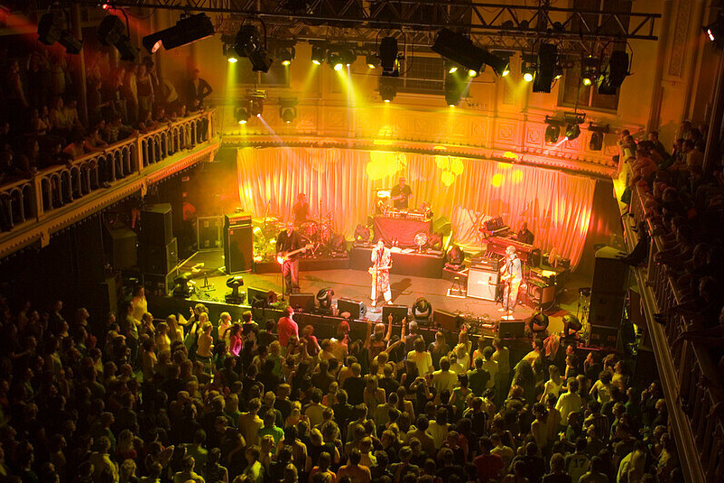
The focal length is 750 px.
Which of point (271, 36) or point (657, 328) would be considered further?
point (271, 36)

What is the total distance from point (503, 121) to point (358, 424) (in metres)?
12.4

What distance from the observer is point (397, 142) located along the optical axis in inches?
808

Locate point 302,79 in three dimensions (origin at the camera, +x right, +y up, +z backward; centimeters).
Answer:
(-160, 437, -2043)

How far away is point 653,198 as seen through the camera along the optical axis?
1017cm

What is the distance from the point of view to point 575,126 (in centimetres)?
1767

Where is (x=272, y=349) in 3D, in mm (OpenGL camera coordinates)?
(-1342, -1620, -11313)

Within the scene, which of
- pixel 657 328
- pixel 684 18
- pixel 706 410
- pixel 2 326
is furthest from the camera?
pixel 684 18

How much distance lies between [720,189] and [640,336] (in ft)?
14.4

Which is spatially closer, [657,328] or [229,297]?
[657,328]

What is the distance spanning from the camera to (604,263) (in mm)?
13276

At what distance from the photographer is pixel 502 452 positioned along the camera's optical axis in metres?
8.51

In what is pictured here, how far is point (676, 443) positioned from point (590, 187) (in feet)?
38.0

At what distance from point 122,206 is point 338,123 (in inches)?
251

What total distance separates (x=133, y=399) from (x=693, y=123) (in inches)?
440

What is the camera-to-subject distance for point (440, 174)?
20.6 meters

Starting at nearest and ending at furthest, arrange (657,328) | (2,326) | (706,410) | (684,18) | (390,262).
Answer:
(706,410) < (657,328) < (2,326) < (684,18) < (390,262)

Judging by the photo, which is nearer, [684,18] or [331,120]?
[684,18]

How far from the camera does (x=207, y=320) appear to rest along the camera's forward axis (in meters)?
12.8

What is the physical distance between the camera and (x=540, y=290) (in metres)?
17.0

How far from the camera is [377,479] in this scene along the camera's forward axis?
7.83 metres

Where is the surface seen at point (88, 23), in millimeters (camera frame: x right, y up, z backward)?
(-5824, 4628, -16204)

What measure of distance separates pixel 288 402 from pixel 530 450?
313cm
